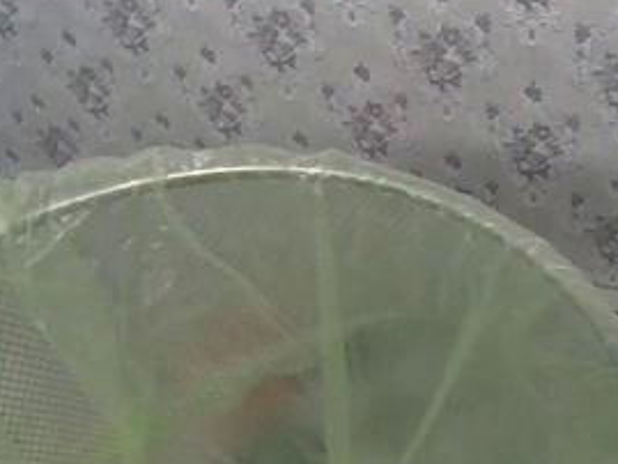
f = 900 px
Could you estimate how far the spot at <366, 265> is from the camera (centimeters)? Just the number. 31.9
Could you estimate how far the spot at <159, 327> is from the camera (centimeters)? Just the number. 34.6
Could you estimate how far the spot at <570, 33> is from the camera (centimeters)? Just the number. 50.7
